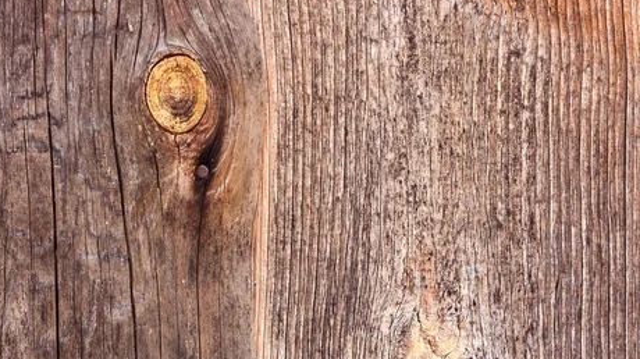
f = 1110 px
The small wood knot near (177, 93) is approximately 1.0 inches in width.
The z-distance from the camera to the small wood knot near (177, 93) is 17.9 inches.
